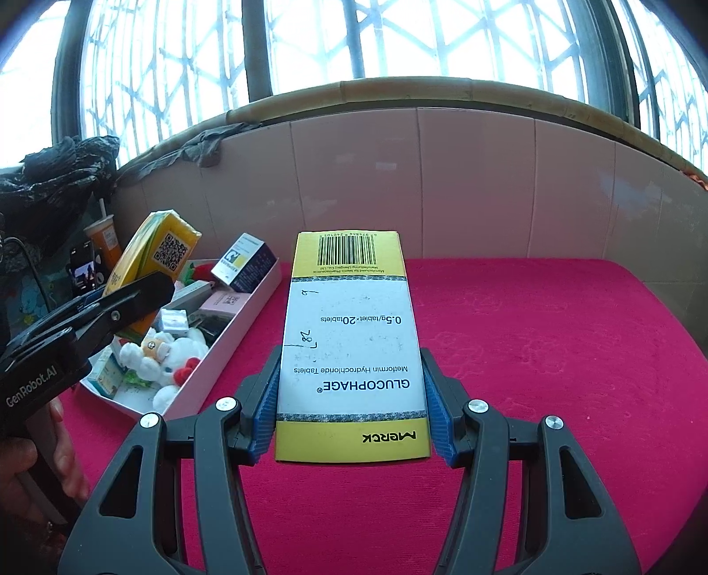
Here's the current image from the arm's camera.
### From the camera, how far is the pale pink tiled wall located at x=465, y=186? I need it in cm. Digits only.
37.5

### What's the straight distance from point x=363, y=97 over to the crimson cloth-covered table located at x=552, y=354? I need it in cm. Digits only.
44.2

### I need the actual distance from the pale pink tiled wall located at x=465, y=186 to point x=444, y=226, not the on-screen one. I need it in cm. Digits only.
7.4

### From this vantage point, how far off is the crimson cloth-covered table located at x=552, y=354? I need it in cm. Digits only.
22.8

### Where along the depth axis is point x=205, y=112, counting from the camera? I need it in cm. Digits only.
55.4

### I'd like to know the distance between point x=184, y=130 and point x=292, y=235. I need it in cm. Digits only.
33.0

### farther from camera: point x=444, y=226 or point x=383, y=500?
point x=444, y=226

